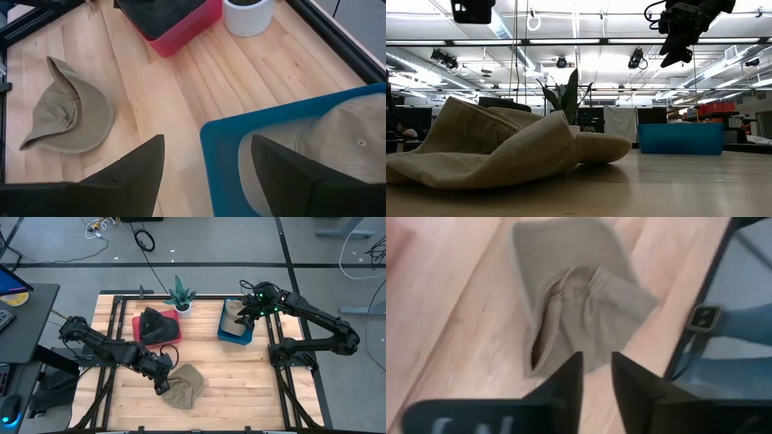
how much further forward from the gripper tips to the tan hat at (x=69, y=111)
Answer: About 30.7 cm.
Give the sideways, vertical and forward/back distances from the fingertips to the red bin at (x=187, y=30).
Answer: Should be 1.9 cm to the left, 6.8 cm up and 34.0 cm forward.
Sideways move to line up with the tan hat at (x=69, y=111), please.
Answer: Roughly 28.2 cm to the left for the tan hat at (x=69, y=111).
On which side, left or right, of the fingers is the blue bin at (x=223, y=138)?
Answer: Confirmed: right.
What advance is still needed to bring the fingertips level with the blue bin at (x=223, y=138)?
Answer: Approximately 20.0 cm.
